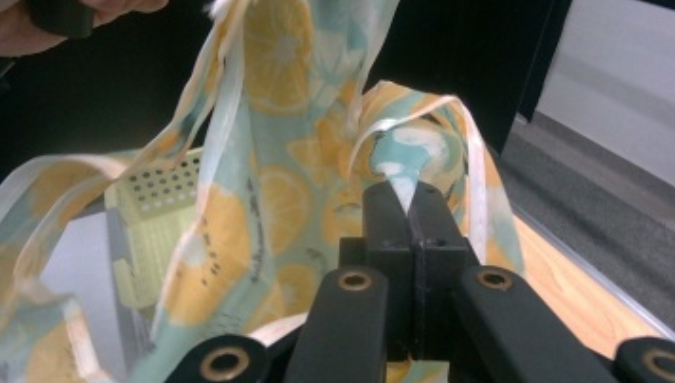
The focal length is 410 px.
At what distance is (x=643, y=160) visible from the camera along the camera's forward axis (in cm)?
140.9

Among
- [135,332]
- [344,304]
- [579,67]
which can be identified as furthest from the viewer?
[579,67]

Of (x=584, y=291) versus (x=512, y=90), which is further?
(x=512, y=90)

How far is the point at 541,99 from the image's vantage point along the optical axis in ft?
5.593

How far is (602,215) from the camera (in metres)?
1.353

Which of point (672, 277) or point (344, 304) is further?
point (672, 277)

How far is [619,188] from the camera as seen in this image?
4.743ft

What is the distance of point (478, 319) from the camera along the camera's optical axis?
0.062 m

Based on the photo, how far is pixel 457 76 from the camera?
1.453 m

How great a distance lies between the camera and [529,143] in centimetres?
166.8

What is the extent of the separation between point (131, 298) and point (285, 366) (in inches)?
13.82

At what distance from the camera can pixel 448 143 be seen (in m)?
0.128

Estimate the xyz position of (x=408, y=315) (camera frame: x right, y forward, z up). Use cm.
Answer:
(1.4, 8.0, -2.4)

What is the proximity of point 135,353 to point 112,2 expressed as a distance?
350 millimetres

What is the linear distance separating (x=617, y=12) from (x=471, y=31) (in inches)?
19.50

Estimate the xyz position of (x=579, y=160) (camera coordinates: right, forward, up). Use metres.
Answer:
(0.961, 1.572, 0.124)

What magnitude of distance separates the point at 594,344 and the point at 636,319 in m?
0.067
